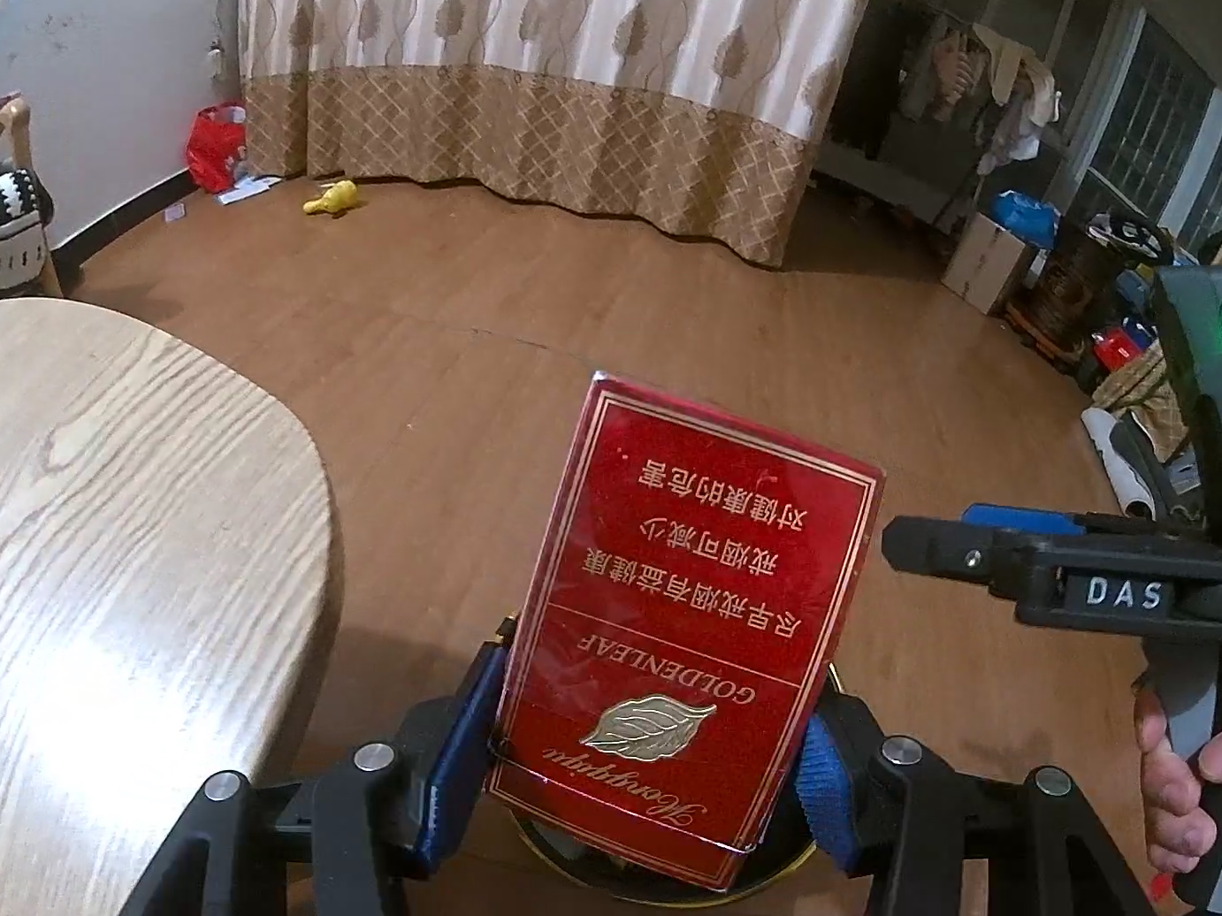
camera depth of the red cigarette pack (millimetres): 92
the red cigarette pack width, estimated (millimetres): 55
